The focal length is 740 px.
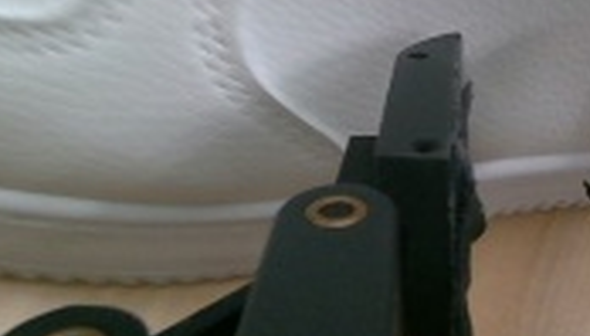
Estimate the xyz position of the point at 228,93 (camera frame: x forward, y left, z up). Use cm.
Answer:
(11.1, 0.9, 1.1)

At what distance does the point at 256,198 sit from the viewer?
11.5 cm

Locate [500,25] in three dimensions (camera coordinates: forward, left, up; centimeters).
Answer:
(10.6, -3.0, 2.1)

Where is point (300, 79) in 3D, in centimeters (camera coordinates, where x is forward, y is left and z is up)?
(11.1, -0.1, 1.3)

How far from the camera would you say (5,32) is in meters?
0.11

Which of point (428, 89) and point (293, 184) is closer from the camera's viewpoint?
point (428, 89)

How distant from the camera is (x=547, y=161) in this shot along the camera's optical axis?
0.12 m

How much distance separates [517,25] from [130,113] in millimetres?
57

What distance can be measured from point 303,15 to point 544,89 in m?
0.04

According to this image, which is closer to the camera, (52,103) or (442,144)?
(442,144)

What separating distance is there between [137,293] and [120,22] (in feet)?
0.16

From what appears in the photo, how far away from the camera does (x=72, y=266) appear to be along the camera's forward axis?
14.1cm

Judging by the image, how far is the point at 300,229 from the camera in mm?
72

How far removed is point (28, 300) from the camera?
0.471 feet

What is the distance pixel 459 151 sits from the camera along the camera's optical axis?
8.1 centimetres

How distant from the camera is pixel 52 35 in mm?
108

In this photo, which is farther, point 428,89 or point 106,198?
point 106,198

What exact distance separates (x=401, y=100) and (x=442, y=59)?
0.41 inches

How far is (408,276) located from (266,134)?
4.4cm

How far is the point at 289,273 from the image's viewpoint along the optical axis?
6.7cm
